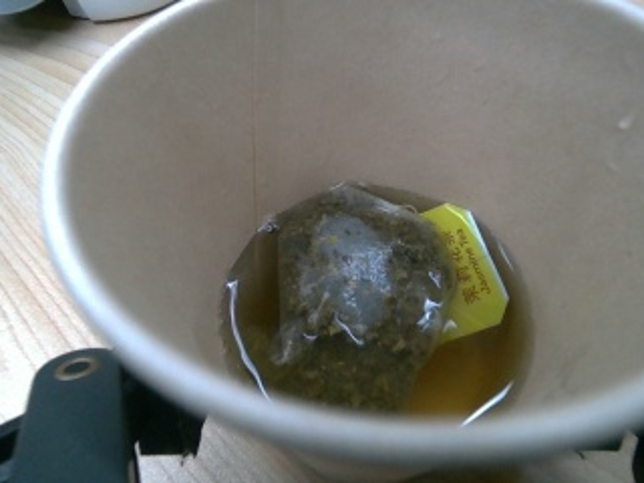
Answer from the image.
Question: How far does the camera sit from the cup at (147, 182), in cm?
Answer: 5.0 centimetres.

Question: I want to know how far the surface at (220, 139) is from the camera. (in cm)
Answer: 6.1 centimetres.

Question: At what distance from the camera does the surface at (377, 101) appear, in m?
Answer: 0.068 metres.

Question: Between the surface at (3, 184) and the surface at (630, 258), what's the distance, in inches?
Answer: 7.7 inches.

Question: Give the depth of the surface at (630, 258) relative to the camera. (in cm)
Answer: 4.9 centimetres.

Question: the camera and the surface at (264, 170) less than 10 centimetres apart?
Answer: Yes.

